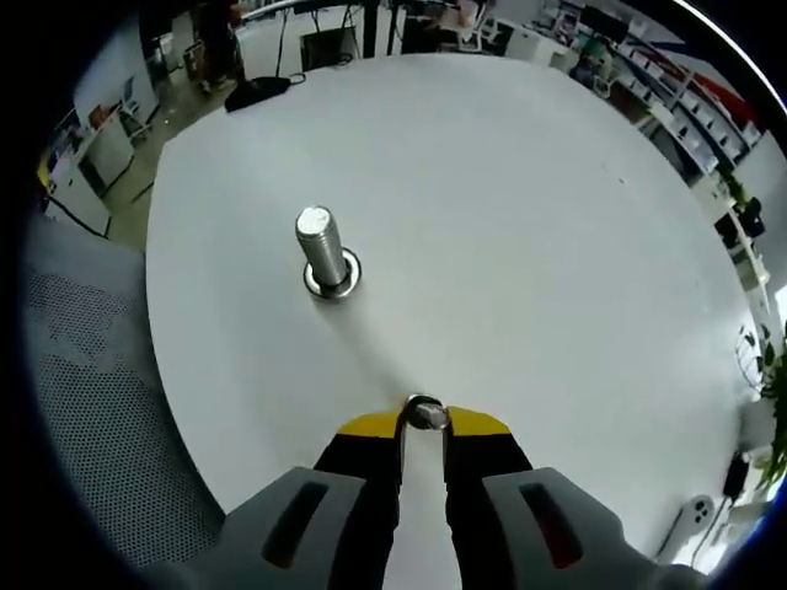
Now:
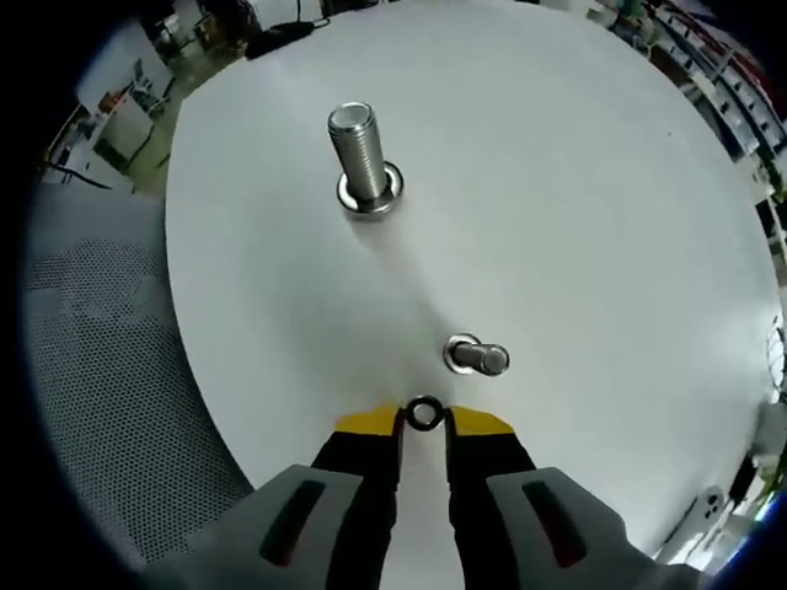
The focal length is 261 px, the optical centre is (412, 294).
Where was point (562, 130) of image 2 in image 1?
[514, 198]
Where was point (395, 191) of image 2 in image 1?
[354, 278]
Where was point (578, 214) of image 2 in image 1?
[524, 283]
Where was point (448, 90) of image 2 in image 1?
[408, 162]
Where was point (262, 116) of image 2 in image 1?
[236, 180]
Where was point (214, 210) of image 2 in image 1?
[192, 275]
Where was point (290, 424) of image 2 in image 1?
[272, 476]
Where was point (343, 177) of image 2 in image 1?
[308, 266]
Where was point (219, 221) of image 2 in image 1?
[198, 288]
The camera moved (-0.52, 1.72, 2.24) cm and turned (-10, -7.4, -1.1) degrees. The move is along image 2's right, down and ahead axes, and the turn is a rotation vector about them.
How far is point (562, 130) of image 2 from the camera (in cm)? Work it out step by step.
Same point in image 1: (514, 198)
Lens distortion: too large to triangulate
Depth by eye ≈ 16.2 cm
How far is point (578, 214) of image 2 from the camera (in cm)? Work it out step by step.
Same point in image 1: (524, 283)
Lens distortion: too large to triangulate
Depth by eye ≈ 14.5 cm
